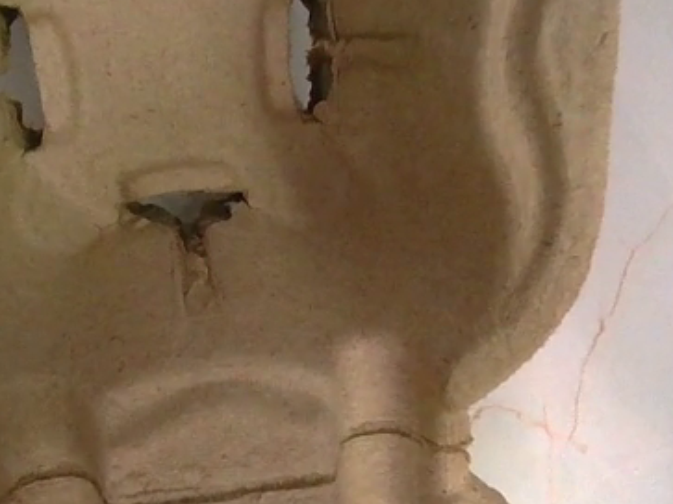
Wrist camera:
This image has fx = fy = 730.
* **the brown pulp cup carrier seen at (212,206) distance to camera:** 0.129 m
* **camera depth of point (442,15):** 0.097 m
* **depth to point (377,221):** 0.117 m
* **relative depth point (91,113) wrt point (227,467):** 0.022 m
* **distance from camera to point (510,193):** 0.095 m
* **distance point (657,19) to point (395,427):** 0.103 m
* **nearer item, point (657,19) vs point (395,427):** point (395,427)
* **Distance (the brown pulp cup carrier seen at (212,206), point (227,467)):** 0.051 m
